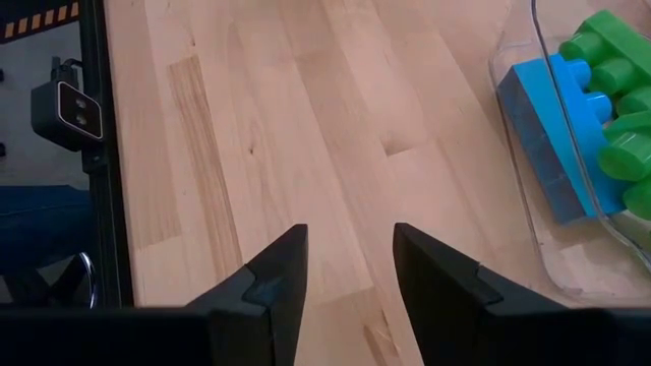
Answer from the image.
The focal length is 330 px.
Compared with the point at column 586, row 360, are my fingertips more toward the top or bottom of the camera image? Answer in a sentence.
The fingertips are closer to the top edge than the point at column 586, row 360.
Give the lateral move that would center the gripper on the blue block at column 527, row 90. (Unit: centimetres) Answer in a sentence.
Seen from the wrist camera, the blue block at column 527, row 90 is offset from the fingertips by 14.3 cm to the right.
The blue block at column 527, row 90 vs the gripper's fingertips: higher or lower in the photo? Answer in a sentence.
The blue block at column 527, row 90 is higher in the photo.
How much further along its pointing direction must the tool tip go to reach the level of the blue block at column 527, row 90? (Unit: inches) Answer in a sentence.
Only counting the approach direction, the blue block at column 527, row 90 is forward of the fingertip plane by 6.4 in.
